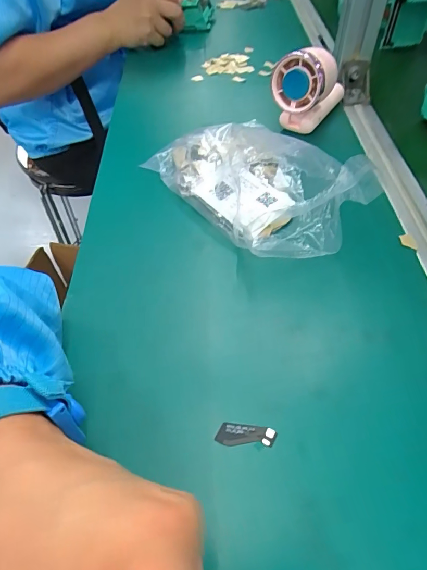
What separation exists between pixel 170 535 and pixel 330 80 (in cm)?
46.0

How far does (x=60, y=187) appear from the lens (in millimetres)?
881

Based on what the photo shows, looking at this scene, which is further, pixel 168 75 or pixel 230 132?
pixel 168 75

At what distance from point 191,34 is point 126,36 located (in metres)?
0.128

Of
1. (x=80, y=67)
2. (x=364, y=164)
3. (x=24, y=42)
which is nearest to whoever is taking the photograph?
(x=364, y=164)

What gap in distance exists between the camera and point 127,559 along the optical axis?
0.110 metres

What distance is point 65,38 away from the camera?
59.8cm

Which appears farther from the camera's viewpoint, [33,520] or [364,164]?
[364,164]

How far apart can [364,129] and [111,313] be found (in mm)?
381

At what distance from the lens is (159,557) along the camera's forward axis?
0.365 feet

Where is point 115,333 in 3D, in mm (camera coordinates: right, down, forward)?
(-80, 39, 314)

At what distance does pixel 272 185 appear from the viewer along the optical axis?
15.26 inches

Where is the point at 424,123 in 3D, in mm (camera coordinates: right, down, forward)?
(273, -210, 501)

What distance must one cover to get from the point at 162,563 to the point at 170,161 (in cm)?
37.6

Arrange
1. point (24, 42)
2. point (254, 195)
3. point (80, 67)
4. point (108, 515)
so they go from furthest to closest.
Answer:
point (80, 67), point (24, 42), point (254, 195), point (108, 515)

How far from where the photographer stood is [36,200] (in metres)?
2.350

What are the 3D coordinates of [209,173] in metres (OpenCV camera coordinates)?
(-0.004, -0.112, 0.390)

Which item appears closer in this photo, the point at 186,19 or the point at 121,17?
the point at 121,17

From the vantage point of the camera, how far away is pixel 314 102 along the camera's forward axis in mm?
424

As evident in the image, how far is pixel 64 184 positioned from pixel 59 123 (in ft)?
0.560

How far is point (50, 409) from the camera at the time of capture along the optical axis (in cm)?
17.2

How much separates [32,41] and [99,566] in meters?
0.673

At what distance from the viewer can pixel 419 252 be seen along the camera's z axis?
34.0 centimetres
